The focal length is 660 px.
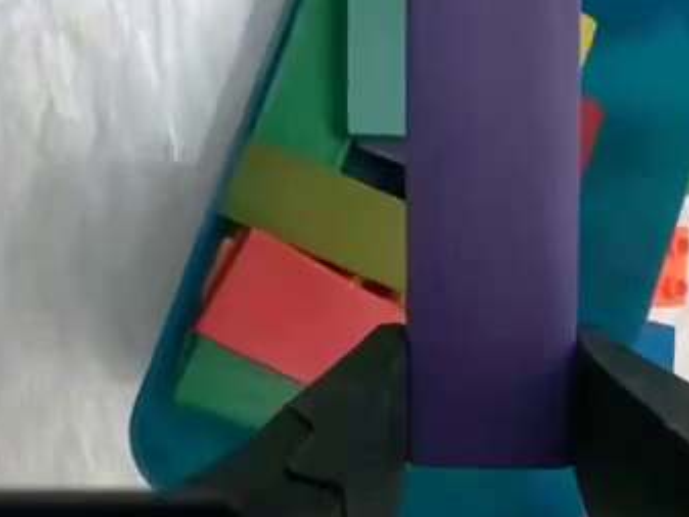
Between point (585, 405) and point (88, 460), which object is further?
point (88, 460)

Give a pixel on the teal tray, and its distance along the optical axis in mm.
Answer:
[193, 442], 171 mm

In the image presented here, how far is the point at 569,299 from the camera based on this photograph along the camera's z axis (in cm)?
9.2

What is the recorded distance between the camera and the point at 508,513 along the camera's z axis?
0.197m

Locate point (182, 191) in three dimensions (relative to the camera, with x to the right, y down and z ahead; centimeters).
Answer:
(-5.0, -2.1, 21.4)

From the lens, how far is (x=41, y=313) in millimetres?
206

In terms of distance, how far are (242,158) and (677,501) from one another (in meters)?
0.143

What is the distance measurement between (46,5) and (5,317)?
9.2cm

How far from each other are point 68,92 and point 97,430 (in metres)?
0.102

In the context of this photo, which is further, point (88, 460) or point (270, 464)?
point (88, 460)

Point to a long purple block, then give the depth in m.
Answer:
(489, 150), 0.090 m

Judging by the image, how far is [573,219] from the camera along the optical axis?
91 mm

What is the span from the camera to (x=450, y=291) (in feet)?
0.306

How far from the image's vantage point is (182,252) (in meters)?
0.216

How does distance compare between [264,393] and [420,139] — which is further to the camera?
[264,393]

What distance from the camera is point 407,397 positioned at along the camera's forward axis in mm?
96

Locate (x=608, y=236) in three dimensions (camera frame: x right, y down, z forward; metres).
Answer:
(0.085, -0.007, 0.207)

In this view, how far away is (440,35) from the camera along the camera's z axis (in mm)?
90

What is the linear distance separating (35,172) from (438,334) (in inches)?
6.06
